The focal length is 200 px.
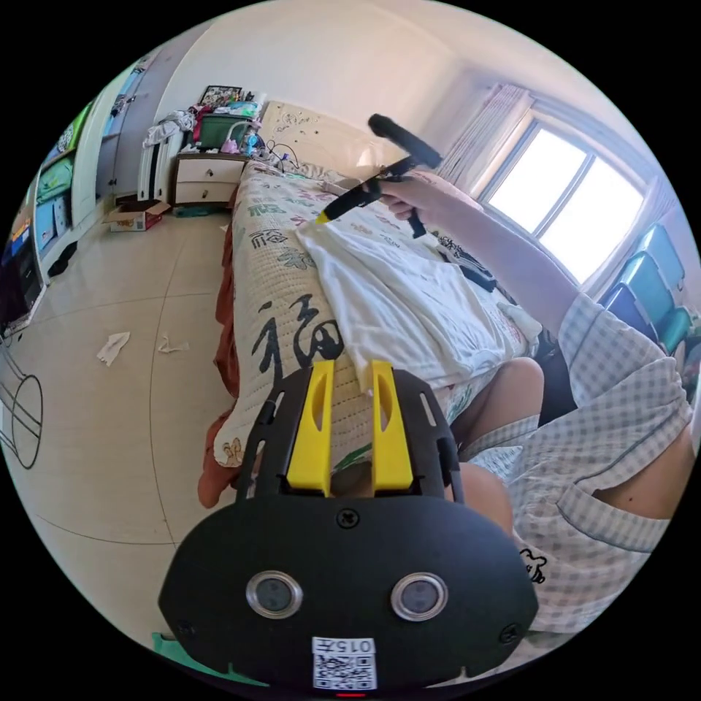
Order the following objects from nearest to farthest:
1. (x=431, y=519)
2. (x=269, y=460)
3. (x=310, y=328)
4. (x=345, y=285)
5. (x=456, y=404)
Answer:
(x=431, y=519) → (x=269, y=460) → (x=310, y=328) → (x=345, y=285) → (x=456, y=404)

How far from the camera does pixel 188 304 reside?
670 mm

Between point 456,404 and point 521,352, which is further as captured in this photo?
point 521,352

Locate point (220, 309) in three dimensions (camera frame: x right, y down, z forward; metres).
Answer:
(-0.408, -0.147, 0.542)

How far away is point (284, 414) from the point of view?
0.084 meters

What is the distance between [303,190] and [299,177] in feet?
1.609

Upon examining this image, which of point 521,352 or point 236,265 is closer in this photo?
point 236,265

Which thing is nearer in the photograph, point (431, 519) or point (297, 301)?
point (431, 519)

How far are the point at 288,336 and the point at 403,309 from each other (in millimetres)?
158

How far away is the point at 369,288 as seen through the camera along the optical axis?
27.6 centimetres

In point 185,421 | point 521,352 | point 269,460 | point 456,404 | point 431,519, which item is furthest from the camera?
point 521,352

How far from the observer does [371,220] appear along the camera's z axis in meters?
0.696

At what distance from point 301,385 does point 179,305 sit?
0.913 meters

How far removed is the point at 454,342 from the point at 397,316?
0.376 feet

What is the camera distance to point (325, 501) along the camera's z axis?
4.9 centimetres

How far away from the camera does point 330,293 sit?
227 millimetres

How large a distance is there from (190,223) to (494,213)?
2620mm

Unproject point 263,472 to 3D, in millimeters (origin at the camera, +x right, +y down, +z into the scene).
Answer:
(-31, 40, 61)

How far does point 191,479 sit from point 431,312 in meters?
0.677

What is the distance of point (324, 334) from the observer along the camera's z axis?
19.8 cm

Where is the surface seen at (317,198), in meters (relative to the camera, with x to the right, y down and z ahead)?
(-0.144, -0.622, 0.659)

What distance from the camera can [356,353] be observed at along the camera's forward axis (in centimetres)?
18.2

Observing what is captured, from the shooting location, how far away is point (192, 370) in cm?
55.0
